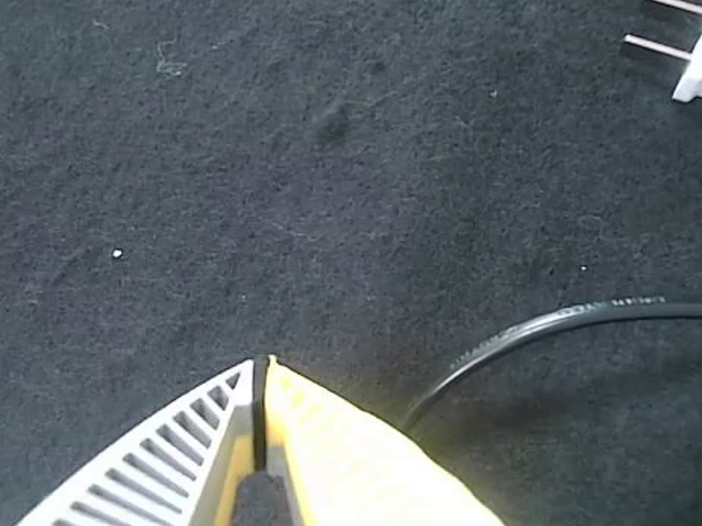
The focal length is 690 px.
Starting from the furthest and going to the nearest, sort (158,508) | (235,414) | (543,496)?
(543,496), (235,414), (158,508)

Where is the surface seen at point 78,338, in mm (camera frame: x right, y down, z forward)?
(-68, 19, 167)

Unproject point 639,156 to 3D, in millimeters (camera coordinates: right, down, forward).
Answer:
(65, -24, 163)

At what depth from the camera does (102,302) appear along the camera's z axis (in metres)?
0.168

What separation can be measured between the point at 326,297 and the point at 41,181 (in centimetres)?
8.5

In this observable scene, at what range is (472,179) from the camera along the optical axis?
16.6 centimetres

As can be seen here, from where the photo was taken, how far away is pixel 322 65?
179mm

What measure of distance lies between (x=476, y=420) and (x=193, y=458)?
7.1cm

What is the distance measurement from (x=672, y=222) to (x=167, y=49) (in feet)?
0.437

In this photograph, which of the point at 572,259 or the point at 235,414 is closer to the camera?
the point at 235,414

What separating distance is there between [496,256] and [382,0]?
7.5 cm

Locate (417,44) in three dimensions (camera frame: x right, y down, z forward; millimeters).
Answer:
(17, -56, 177)

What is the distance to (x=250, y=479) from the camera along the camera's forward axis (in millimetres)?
152

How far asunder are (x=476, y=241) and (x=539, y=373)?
0.032m

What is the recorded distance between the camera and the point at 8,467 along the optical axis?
160 mm

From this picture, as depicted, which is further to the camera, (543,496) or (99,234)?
(99,234)

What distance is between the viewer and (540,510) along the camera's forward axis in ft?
0.477

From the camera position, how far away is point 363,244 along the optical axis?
0.165m

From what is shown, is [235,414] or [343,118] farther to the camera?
[343,118]

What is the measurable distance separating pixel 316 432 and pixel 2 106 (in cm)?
14.2

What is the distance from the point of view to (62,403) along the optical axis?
0.533 feet

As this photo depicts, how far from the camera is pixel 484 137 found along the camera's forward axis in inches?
6.63

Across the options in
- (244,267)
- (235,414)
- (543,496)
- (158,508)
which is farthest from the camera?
(244,267)
